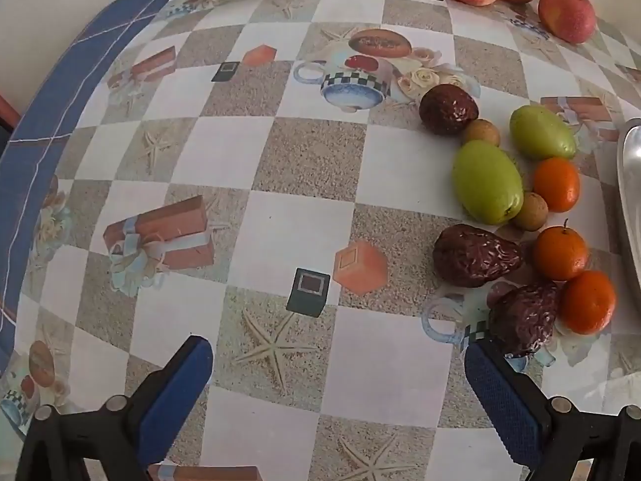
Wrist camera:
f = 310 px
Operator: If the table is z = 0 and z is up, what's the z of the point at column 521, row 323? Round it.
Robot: 3 centimeters
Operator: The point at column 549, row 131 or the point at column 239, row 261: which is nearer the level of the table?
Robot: The point at column 239, row 261
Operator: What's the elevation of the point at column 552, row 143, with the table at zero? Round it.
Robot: 3 centimeters
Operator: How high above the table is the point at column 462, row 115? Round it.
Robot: 2 centimeters
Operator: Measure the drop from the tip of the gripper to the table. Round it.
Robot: 3 centimeters
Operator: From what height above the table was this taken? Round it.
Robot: 17 centimeters
